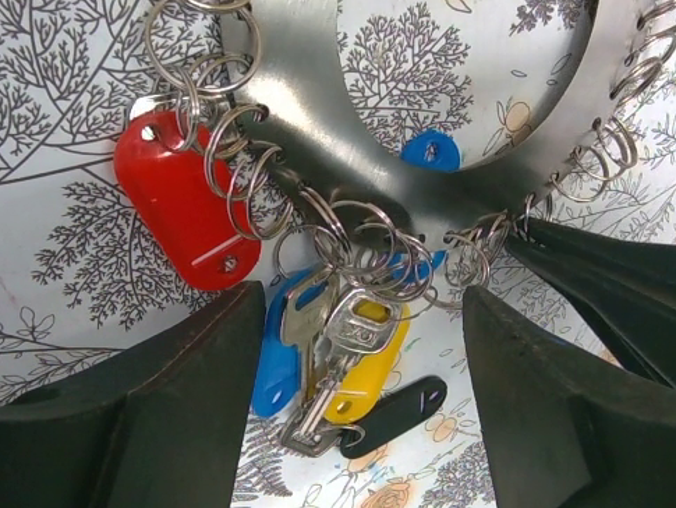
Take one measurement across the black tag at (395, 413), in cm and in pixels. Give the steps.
Actual span ≈ 4.8 cm
Endpoints: (339, 447), (444, 385)
Apparent span = √((444 − 339)² + (447 − 385)²) = 122 px
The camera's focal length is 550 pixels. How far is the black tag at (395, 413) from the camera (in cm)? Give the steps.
Distance = focal length × actual span / apparent span = 550 × 4.8 / 122 = 21.6 cm
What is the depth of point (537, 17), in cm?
16.0
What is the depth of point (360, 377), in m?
0.181
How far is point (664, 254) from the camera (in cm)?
14.8
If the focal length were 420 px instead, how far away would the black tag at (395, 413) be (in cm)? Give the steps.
Distance = focal length × actual span / apparent span = 420 × 4.8 / 122 = 16.5 cm
